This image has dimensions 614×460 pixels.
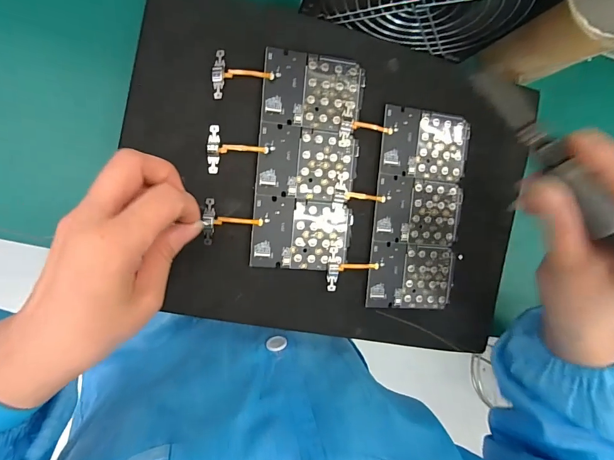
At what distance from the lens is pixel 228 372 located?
30.3cm

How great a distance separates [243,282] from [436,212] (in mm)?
175

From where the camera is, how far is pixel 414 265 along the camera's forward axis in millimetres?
314

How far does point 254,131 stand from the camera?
270mm

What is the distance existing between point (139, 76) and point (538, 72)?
0.335 metres

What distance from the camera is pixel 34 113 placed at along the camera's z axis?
0.498 m

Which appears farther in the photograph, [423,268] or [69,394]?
[423,268]

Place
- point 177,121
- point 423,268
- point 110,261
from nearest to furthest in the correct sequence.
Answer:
1. point 110,261
2. point 177,121
3. point 423,268

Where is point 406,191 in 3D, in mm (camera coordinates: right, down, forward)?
(82, -32, 307)

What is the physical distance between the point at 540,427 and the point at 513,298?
0.338 feet

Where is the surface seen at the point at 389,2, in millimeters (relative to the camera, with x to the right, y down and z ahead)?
(57, -160, 257)

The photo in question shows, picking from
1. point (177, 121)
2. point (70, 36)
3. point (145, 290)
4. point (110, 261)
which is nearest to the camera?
point (110, 261)

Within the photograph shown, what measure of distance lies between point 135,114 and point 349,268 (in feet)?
0.665

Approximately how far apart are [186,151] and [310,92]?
0.348 ft

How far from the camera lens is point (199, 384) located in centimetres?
28.8

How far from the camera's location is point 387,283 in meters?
0.307

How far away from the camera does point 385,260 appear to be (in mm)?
305

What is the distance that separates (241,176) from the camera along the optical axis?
271 millimetres

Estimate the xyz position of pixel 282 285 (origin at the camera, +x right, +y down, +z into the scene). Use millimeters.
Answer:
(-21, 44, 283)

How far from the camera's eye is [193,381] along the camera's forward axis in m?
0.293

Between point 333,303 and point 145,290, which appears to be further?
point 333,303

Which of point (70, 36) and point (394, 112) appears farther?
point (70, 36)

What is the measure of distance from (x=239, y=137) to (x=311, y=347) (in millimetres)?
215
